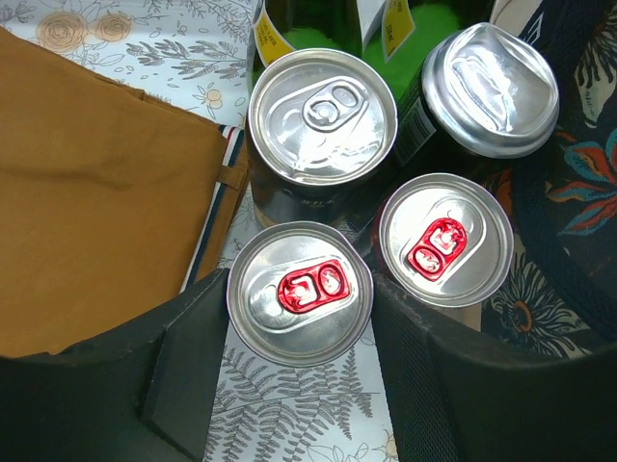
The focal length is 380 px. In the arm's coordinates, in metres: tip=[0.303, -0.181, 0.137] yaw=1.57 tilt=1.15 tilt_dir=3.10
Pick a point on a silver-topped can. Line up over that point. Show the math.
Silver-topped can: pixel (299, 284)
Where the gripper would land: (297, 280)
Offset right in the picture ≈ -0.001 m
Offset up in the picture ≈ -0.006 m
Picture right, in the arm's axes = (cos(yaw), sin(yaw)) = (cos(1.57), sin(1.57)) = (0.001, 1.000)
Picture up, in the arm's axes = (-sin(yaw), cos(yaw)) = (-1.000, 0.001)
Move = offset right · picture right + offset up · picture up = -0.001 · (0.001, 1.000) + (-0.006) · (-1.000, 0.001) = (0.006, -0.001) m
Goal = tip + move = (0.303, -0.181) + (0.006, -0.001) = (0.309, -0.182) m
Distance to move = √(0.006² + (-0.001)²) = 0.006 m
Already lined up (within 0.02 m)? 0.006 < 0.02, so yes
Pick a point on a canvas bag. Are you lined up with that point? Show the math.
Canvas bag: pixel (122, 185)
Where the gripper would land: (297, 280)
Offset right in the picture ≈ -0.106 m
Offset up in the picture ≈ 0.072 m
Picture right, in the arm's axes = (cos(yaw), sin(yaw)) = (cos(1.57), sin(1.57)) = (0.001, 1.000)
Picture up, in the arm's axes = (-sin(yaw), cos(yaw)) = (-1.000, 0.001)
Move = offset right · picture right + offset up · picture up = -0.106 · (0.001, 1.000) + 0.072 · (-1.000, 0.001) = (-0.072, -0.106) m
Goal = tip + move = (0.303, -0.181) + (-0.072, -0.106) = (0.231, -0.287) m
Distance to move = √((-0.072)² + (-0.106)²) = 0.128 m
Lined up (within 0.02 m)? 0.128 ≥ 0.02, so no
